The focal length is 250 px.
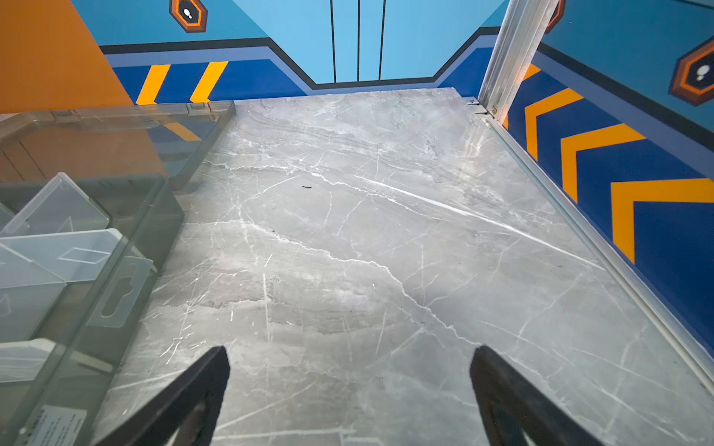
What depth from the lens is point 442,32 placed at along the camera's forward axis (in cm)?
37.5

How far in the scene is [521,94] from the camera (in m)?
0.389

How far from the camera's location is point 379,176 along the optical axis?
282mm

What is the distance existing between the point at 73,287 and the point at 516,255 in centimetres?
36.1

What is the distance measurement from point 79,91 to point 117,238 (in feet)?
1.255

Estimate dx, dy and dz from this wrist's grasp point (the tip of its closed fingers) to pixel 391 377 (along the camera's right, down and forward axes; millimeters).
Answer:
(28, 46, 65)

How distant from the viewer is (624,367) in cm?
16.1

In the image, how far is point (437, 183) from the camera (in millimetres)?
273

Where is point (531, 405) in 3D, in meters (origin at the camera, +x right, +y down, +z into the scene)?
(0.047, 0.046, 0.065)

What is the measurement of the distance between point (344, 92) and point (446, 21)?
0.570 feet

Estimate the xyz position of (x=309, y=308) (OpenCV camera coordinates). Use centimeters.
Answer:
(-2.9, 6.5, 18.8)

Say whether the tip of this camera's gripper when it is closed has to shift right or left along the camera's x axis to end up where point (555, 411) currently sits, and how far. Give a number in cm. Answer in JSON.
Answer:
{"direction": "right", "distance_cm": 5.3}

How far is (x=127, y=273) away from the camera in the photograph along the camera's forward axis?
167 millimetres

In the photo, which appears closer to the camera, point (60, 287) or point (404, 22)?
point (60, 287)

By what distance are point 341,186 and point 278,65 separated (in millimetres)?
236

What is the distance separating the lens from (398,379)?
15.9 centimetres

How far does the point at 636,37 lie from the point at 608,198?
0.489 feet

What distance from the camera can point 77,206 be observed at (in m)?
0.207

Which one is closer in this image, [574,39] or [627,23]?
[627,23]

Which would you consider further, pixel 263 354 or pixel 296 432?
pixel 263 354

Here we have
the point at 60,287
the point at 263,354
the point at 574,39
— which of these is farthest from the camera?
the point at 574,39

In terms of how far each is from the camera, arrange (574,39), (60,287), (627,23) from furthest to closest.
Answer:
(574,39)
(627,23)
(60,287)

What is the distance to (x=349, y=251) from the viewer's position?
0.719ft

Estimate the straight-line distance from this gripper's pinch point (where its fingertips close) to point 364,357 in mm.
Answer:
82

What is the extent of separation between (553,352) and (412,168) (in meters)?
0.195

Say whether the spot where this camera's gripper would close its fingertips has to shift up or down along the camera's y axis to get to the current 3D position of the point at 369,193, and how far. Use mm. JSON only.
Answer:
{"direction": "up", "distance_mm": 73}

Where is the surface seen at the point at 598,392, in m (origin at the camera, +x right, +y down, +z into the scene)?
(0.153, 0.101, 0.153)
